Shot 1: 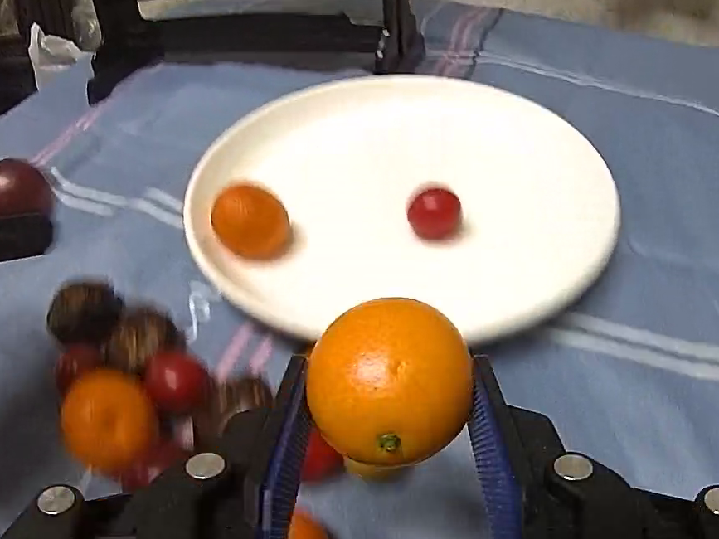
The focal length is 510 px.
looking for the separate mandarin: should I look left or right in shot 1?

left

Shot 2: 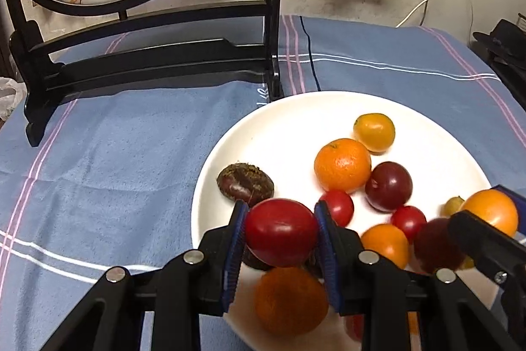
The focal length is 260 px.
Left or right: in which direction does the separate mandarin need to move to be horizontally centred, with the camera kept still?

left

